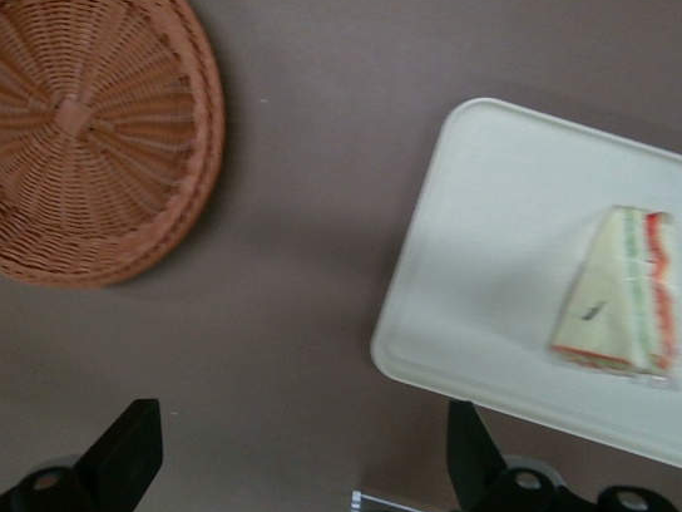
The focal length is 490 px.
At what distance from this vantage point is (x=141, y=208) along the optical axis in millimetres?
442

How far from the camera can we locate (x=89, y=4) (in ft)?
1.331

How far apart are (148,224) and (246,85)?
151 millimetres

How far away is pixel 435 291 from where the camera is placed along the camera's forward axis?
1.463ft

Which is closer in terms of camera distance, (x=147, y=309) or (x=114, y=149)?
(x=114, y=149)

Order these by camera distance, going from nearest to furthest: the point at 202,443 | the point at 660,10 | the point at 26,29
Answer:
the point at 660,10 → the point at 26,29 → the point at 202,443

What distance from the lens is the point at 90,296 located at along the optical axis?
1.580ft

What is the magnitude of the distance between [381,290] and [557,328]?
0.538ft

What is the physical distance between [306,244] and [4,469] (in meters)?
0.429

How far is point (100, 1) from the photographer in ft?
1.328

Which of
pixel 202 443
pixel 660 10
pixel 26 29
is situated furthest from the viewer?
pixel 202 443

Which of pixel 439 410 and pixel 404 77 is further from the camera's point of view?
pixel 439 410

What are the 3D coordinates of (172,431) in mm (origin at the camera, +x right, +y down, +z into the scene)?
(-175, 182, 508)

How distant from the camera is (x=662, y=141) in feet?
1.311

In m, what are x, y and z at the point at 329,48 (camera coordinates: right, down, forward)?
(-0.010, -0.176, 0.408)

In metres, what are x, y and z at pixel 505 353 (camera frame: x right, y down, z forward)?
(0.154, 0.090, 0.453)

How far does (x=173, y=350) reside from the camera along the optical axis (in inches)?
19.15

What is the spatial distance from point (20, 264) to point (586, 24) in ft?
1.701

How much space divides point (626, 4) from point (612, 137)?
0.103m

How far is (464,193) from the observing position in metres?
0.423

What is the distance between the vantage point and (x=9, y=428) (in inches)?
20.70

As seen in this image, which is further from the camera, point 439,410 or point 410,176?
point 439,410

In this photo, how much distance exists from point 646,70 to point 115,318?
526 millimetres
